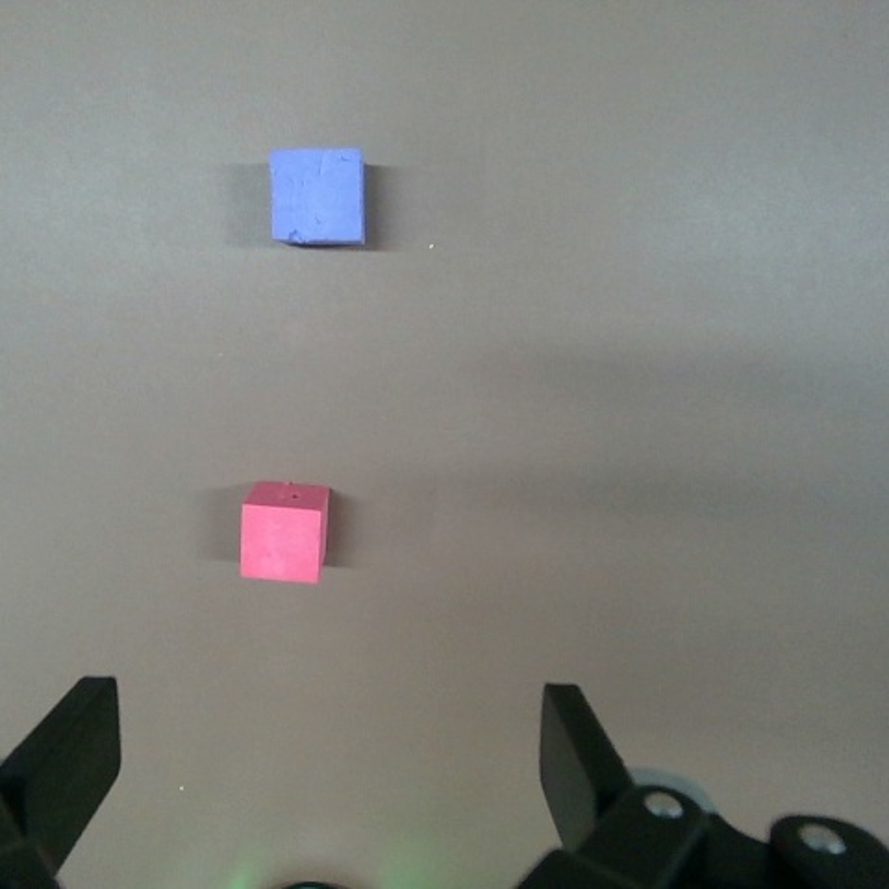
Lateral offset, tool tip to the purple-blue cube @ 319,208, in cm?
2.8 cm left

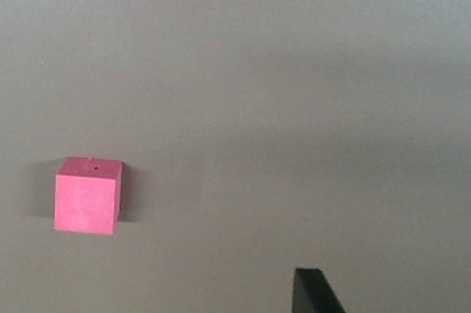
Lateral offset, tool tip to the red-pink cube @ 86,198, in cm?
7.1 cm left

